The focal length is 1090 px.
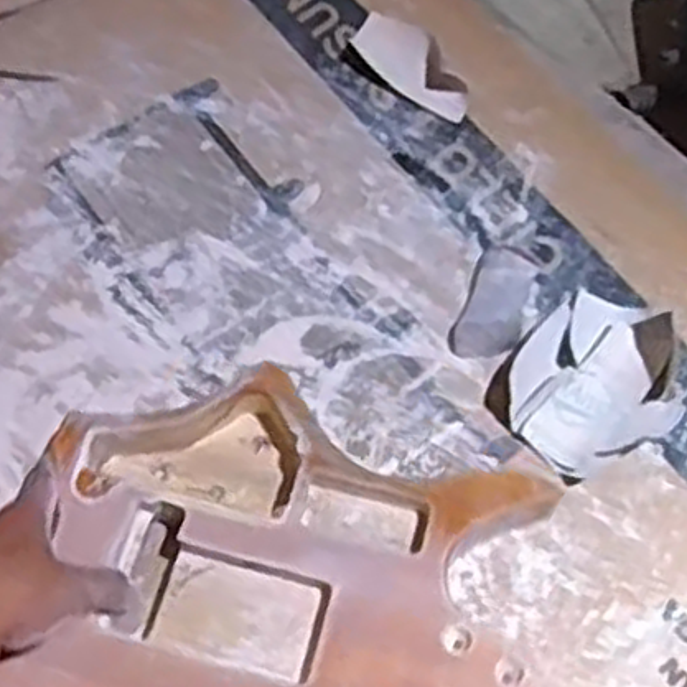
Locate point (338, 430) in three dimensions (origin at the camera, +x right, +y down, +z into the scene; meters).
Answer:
(-0.004, 0.056, 0.685)

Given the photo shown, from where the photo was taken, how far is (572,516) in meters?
0.661

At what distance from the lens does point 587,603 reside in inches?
25.11

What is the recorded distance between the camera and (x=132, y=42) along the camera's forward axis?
816 millimetres

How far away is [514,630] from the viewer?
629 mm

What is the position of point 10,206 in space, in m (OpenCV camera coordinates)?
(-0.231, -0.094, 0.751)

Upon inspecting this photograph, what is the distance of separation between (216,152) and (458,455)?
0.916ft

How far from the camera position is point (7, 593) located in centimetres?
49.7

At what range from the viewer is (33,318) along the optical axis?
711mm

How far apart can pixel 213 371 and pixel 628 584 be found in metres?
0.284

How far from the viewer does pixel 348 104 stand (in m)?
0.793

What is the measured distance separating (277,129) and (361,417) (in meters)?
0.229

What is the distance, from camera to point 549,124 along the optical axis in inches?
30.95

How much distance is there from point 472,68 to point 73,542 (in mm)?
437

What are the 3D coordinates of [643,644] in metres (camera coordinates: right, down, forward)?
(0.171, 0.174, 0.627)

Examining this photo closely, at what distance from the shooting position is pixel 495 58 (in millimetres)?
810

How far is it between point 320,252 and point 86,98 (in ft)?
0.698
